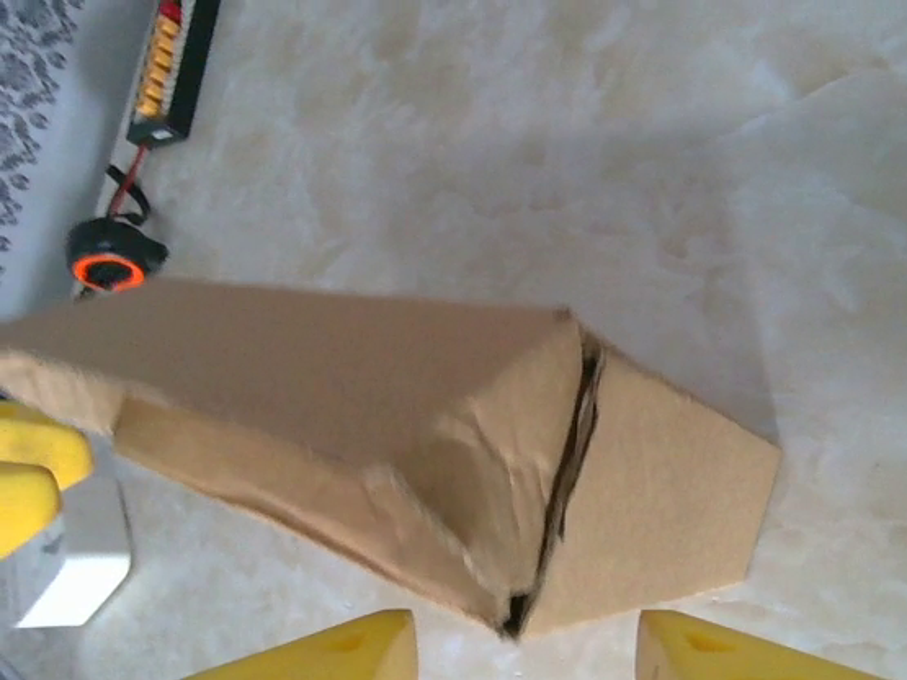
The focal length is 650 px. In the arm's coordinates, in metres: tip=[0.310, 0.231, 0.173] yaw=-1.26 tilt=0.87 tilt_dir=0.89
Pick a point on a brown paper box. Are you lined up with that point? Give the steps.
Brown paper box: at (481, 453)
Going straight down, the gripper lands at: (776, 592)
Gap right in the image ≈ -0.004 m
Gap up in the image ≈ 0.027 m
Image right, in the arm's axes = (cos(yaw), sin(yaw)) = (cos(-1.26), sin(-1.26)) = (0.306, -0.952)
Image up, in the arm's axes = (-sin(yaw), cos(yaw)) = (0.952, 0.306)
Move = gap right × image right + gap up × image up = -0.004 × (0.306, -0.952) + 0.027 × (0.952, 0.306) = (0.024, 0.012) m
Target = tip + move = (0.310, 0.231) + (0.024, 0.012) = (0.334, 0.243) m
Distance to move = √(0.024² + 0.012²) = 0.027 m
Lined up (within 0.02 m)? 0.027 ≥ 0.02, so no
